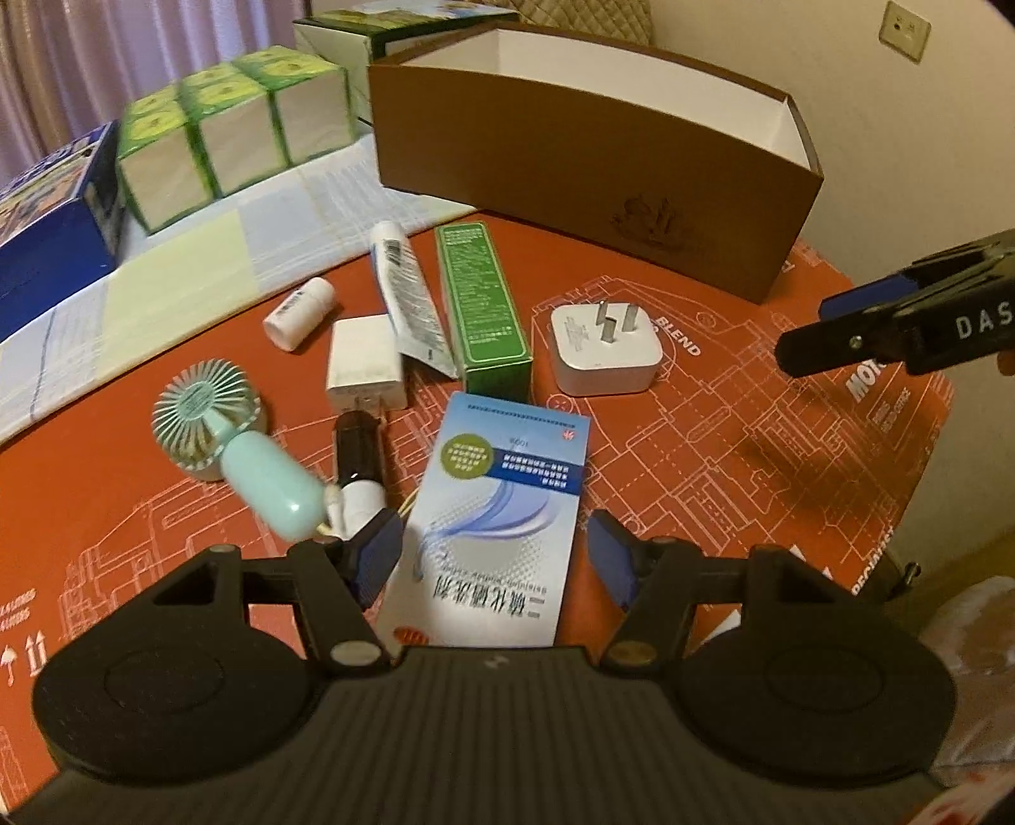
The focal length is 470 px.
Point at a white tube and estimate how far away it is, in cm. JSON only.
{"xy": [409, 291], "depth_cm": 28.4}
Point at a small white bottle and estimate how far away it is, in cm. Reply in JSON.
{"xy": [297, 312], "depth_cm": 26.8}
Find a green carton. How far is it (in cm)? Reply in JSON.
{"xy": [484, 312], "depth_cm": 22.1}
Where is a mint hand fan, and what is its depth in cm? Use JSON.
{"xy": [234, 430], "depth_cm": 21.0}
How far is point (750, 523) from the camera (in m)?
0.217
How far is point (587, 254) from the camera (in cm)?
33.8
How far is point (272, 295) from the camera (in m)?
0.310
